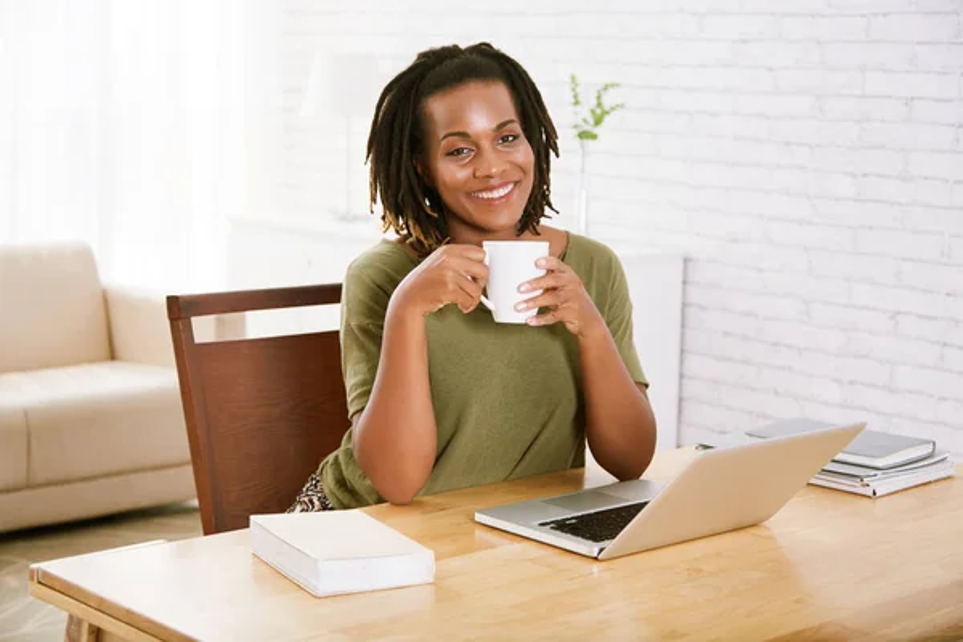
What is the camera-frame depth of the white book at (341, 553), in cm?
261.2
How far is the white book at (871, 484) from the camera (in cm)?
309.4
